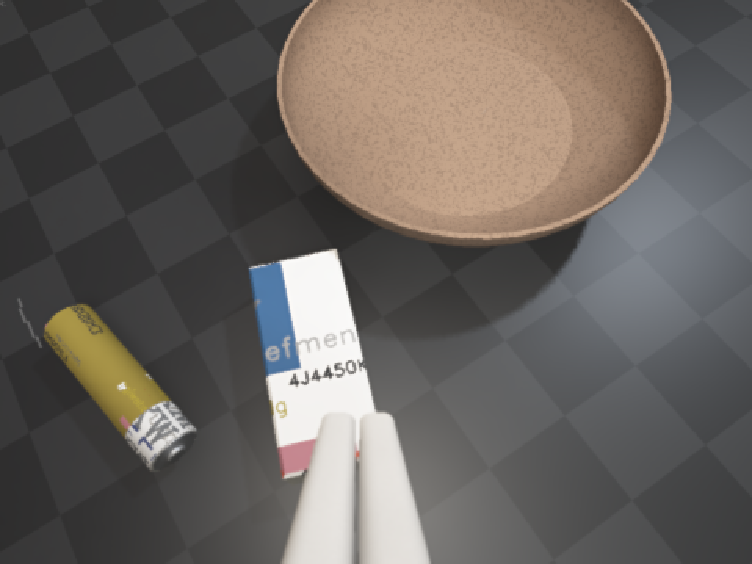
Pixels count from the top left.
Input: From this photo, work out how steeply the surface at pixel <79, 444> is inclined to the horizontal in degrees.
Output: 0
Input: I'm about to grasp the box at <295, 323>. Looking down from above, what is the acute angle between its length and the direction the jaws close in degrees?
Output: 77
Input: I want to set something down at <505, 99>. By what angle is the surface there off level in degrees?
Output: 0
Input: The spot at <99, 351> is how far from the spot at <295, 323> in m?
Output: 0.052
